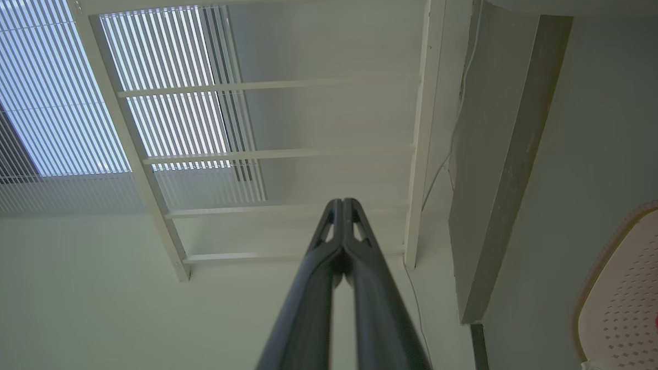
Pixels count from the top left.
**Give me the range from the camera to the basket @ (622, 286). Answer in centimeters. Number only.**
31.8

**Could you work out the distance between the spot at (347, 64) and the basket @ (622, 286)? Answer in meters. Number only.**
0.808

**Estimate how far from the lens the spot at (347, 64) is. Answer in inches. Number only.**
33.9

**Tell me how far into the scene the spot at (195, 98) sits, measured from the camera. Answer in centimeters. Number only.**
83.4

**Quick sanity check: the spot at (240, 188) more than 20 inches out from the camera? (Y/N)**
Y.

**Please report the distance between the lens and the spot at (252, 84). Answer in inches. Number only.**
26.4

